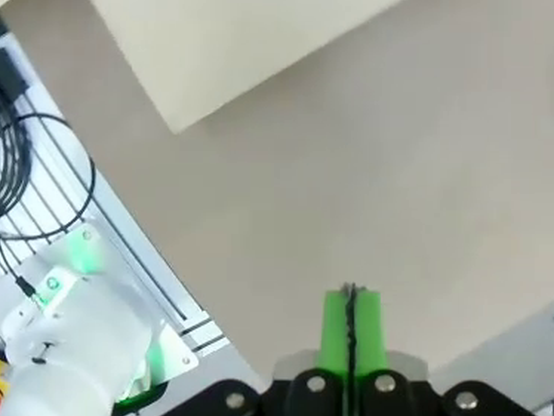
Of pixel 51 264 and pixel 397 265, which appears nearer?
pixel 397 265

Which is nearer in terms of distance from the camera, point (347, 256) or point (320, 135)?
point (320, 135)

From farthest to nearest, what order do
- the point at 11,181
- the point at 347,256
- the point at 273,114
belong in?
1. the point at 11,181
2. the point at 347,256
3. the point at 273,114

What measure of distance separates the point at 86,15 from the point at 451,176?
344 millimetres

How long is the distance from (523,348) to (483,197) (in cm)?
140.2

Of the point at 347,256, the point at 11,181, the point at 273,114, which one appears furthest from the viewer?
the point at 11,181

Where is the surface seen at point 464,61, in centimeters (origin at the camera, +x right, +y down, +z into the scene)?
(15.8, -12.4, 41.6)

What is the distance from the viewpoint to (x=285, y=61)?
11.99 inches

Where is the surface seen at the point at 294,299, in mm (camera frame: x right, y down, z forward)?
(15, 86, 493)

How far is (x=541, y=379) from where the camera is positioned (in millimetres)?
1661

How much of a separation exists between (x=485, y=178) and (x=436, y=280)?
4.29 inches

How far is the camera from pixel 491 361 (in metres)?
1.622

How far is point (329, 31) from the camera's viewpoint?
0.973ft

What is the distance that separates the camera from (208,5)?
300 millimetres

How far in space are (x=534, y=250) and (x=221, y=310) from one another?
0.310 metres

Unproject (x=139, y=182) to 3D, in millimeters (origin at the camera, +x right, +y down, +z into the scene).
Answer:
(-120, -21, 450)

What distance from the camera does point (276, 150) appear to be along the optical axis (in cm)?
44.2

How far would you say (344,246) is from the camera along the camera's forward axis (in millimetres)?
474

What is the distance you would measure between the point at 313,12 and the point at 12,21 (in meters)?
0.277

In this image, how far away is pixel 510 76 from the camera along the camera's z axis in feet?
1.377

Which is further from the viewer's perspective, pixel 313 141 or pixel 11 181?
pixel 11 181

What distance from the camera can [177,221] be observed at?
18.23 inches

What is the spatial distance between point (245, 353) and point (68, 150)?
313mm
